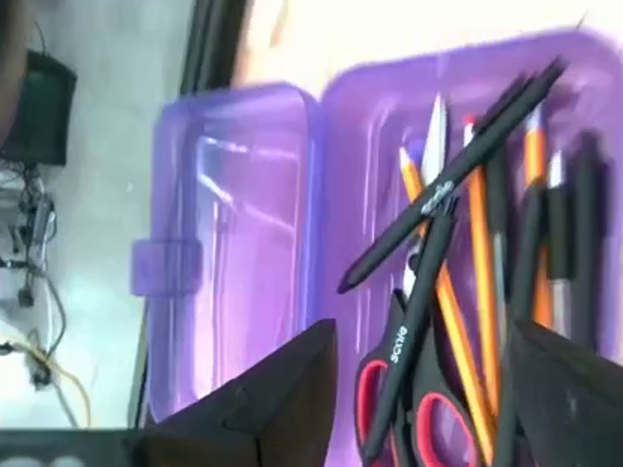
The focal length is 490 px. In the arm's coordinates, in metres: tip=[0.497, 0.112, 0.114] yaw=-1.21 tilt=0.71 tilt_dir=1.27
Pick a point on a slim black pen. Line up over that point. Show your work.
Slim black pen: at (530, 239)
Spot straight below the gripper: (551, 318)
Offset right in the picture ≈ -0.005 m
Offset up in the picture ≈ 0.031 m
Picture right, in the arm's axes = (cos(yaw), sin(yaw)) = (cos(-1.21), sin(-1.21)) = (0.353, -0.936)
Picture up, in the arm's axes = (-sin(yaw), cos(yaw)) = (0.936, 0.353)
Move = offset right × picture right + offset up × picture up = -0.005 × (0.353, -0.936) + 0.031 × (0.936, 0.353) = (0.027, 0.016) m
Target = tip + move = (0.497, 0.112) + (0.027, 0.016) = (0.524, 0.128) m
Length of the move = √(0.027² + 0.016²) = 0.031 m
Lined up before moving (within 0.02 m)? 0.031 ≥ 0.02, so no
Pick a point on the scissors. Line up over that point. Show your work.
Scissors: at (413, 454)
Spot straight below the gripper: (551, 318)
Offset right in the picture ≈ -0.071 m
Offset up in the picture ≈ -0.068 m
Picture right, in the arm's axes = (cos(yaw), sin(yaw)) = (cos(-1.21), sin(-1.21)) = (0.353, -0.936)
Picture up, in the arm's axes = (-sin(yaw), cos(yaw)) = (0.936, 0.353)
Move = offset right × picture right + offset up × picture up = -0.071 × (0.353, -0.936) + (-0.068) × (0.936, 0.353) = (-0.089, 0.042) m
Target = tip + move = (0.497, 0.112) + (-0.089, 0.042) = (0.408, 0.154) m
Length of the move = √((-0.089)² + 0.042²) = 0.098 m
Lined up before moving (within 0.02 m)? 0.098 ≥ 0.02, so no
